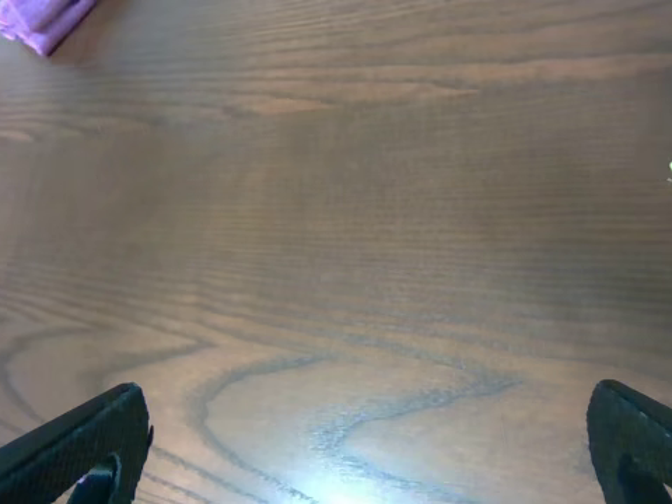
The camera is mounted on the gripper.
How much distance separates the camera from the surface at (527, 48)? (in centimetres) 28.5 centimeters
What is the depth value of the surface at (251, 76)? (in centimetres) 37.8 centimeters
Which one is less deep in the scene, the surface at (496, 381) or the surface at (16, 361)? The surface at (496, 381)
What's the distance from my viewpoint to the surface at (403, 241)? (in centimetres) 27.7 centimeters
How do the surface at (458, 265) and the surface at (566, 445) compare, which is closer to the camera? The surface at (566, 445)
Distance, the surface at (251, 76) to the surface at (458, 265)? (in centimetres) 24.0 centimeters
